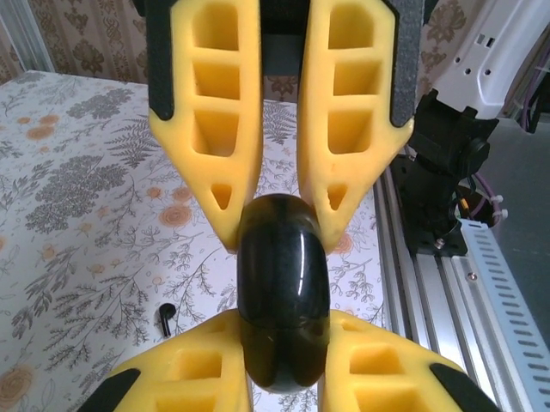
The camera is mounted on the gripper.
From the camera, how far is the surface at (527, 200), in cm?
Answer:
49.7 centimetres
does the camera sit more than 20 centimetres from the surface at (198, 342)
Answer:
No
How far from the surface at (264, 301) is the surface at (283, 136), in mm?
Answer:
529 millimetres
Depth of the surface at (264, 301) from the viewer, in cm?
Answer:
6.4 centimetres
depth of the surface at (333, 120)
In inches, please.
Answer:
3.2 inches
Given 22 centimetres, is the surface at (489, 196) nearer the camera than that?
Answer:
No
